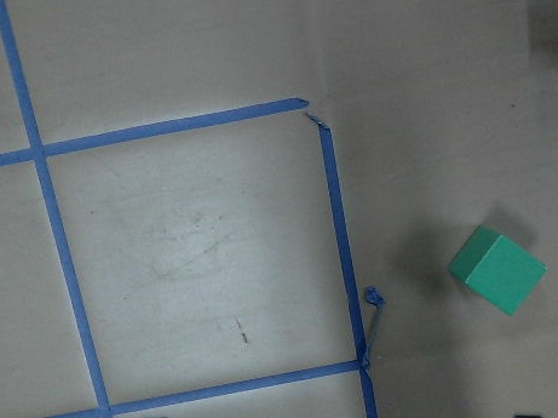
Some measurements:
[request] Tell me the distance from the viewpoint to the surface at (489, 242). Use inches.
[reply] 17.5
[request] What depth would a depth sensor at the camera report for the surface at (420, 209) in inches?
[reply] 19.0
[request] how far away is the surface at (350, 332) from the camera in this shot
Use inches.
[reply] 19.6
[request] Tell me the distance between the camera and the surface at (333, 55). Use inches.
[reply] 18.3
